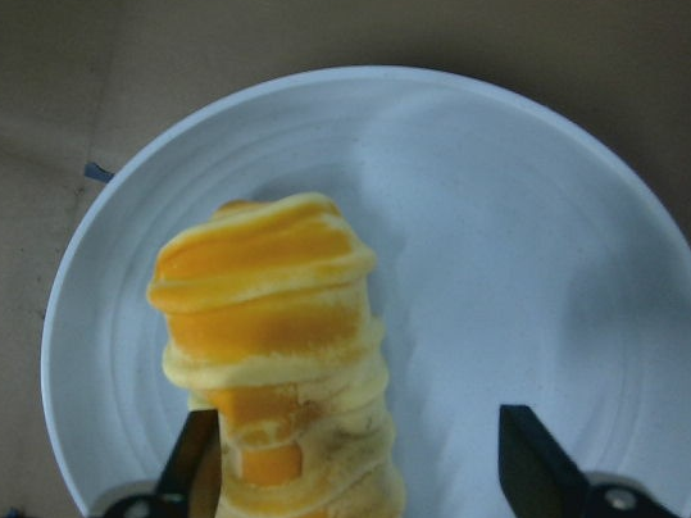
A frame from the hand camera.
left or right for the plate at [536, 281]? right
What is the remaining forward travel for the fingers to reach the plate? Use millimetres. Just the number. 31
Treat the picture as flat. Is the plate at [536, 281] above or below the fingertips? above
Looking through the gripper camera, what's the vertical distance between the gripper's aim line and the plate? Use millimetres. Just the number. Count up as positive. 34
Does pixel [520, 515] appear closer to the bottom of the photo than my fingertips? yes
